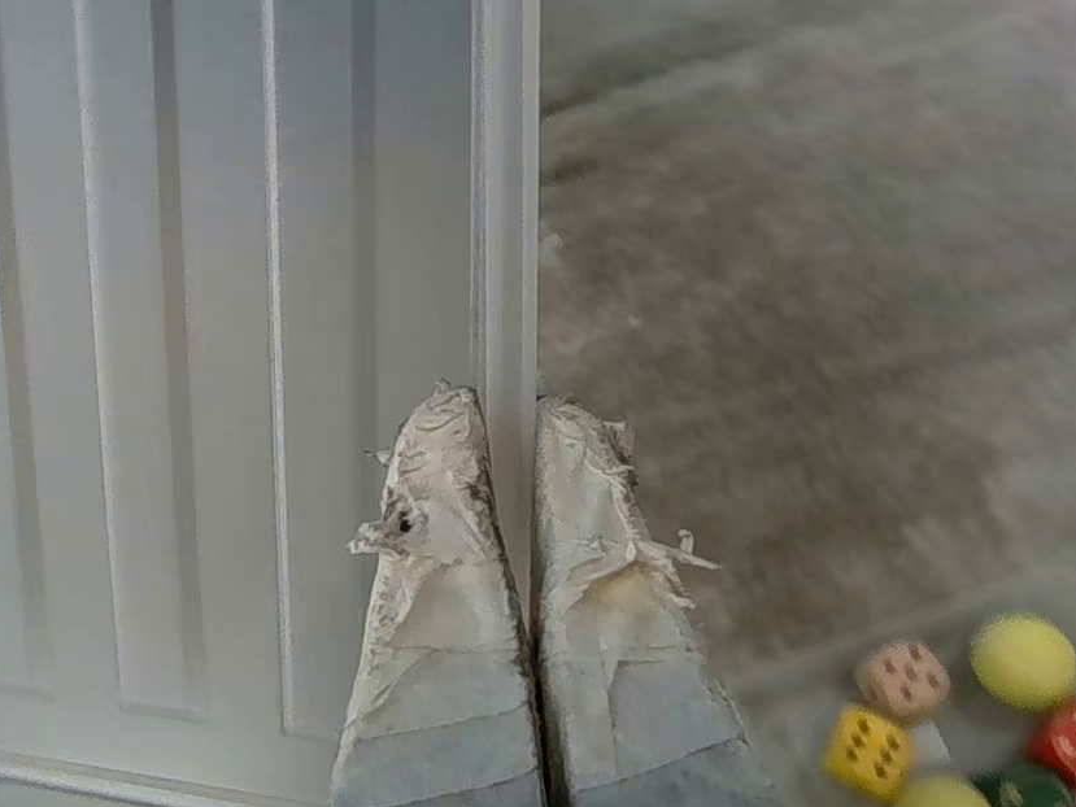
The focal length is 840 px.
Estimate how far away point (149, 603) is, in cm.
21.2
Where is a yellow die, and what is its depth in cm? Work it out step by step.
Pixel: (872, 747)
Endpoints: (854, 789), (884, 717)
Size in the image = sqrt((884 - 854)^2 + (789 - 717)^2) = 78 px
Actual size ≈ 5.8 cm
Distance = focal length * actual size / size in the image = 840 * 5.8 / 78 = 62.5 cm
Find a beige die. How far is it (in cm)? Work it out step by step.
Pixel: (901, 672)
Endpoints: (878, 707), (932, 653)
Size in the image = sqrt((932 - 878)^2 + (707 - 653)^2) = 76 px
Actual size ≈ 5.9 cm
Distance = focal length * actual size / size in the image = 840 * 5.9 / 76 = 65.2 cm
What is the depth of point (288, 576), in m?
0.203
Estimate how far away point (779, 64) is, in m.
0.918
